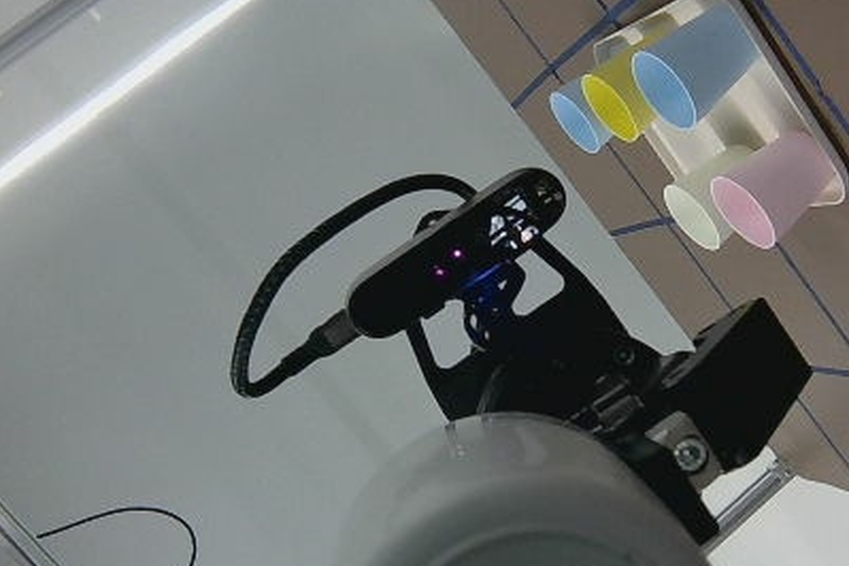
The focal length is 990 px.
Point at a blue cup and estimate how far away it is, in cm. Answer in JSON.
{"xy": [690, 69], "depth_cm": 78.3}
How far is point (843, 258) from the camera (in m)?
0.949
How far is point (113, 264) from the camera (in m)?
2.401
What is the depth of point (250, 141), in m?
2.453
